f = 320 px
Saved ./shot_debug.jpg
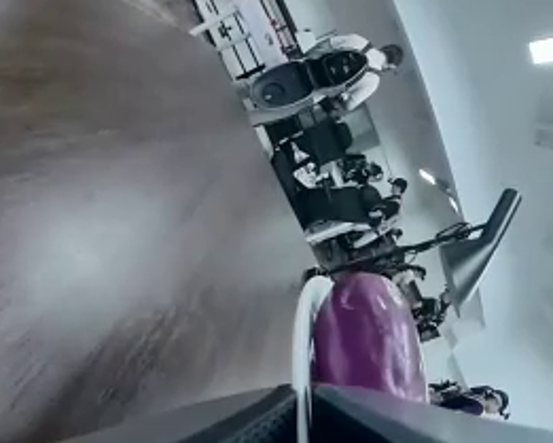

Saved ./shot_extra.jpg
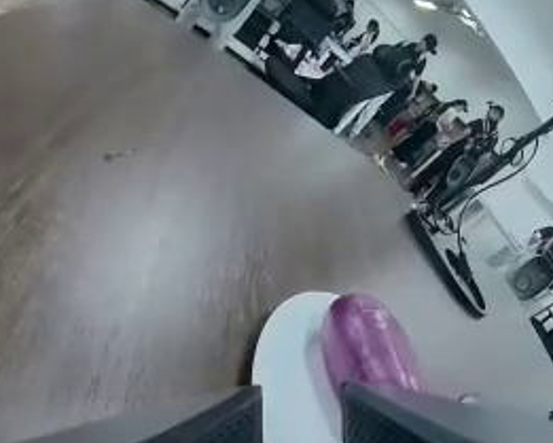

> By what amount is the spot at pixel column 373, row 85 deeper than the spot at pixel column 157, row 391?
200.9 cm.
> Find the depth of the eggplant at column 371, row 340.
15.6 cm.
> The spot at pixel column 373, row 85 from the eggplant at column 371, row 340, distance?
231.5 cm.
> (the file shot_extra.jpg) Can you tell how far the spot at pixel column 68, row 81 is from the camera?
20.5 cm.
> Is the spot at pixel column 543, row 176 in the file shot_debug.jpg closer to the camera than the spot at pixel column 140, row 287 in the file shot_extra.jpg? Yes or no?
No.
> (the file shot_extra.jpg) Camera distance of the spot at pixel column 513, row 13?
276.4 cm.
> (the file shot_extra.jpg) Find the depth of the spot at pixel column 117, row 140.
20.1 cm.
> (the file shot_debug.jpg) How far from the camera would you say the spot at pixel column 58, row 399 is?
13.2 cm.
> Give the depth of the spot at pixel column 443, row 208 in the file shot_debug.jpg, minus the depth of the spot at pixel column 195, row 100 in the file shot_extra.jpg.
410.4 cm.
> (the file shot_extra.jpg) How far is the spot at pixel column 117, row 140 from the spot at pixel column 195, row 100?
13.1 cm.
